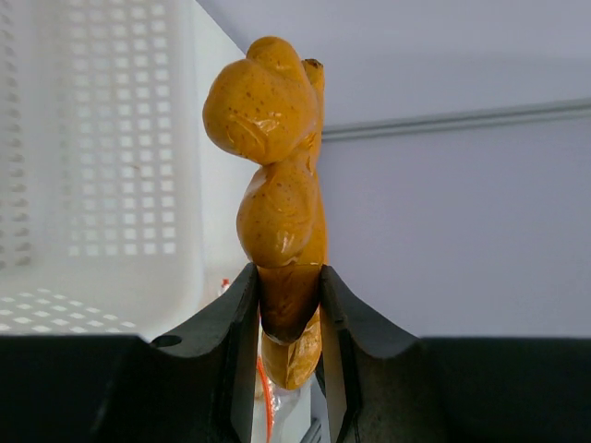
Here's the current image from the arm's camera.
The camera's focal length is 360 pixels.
Of the spot at pixel (388, 279) and the basket at pixel (102, 137), the one sitting further away is the spot at pixel (388, 279).
From where the picture was taken, the spot at pixel (285, 110) is about 11 cm away.
From the lens, the spot at pixel (248, 365) is about 9 cm away.
From the viewpoint of this photo, the spot at pixel (457, 367) is 3 cm away.
Depth-wise, of the spot at pixel (524, 202) and the spot at pixel (138, 135), the nearer is the spot at pixel (138, 135).
A string stretched from the spot at pixel (457, 367) to the basket at pixel (102, 137) would measure 27 cm.
The estimated distance from the spot at pixel (114, 38) to the spot at pixel (524, 202) is 83 cm.
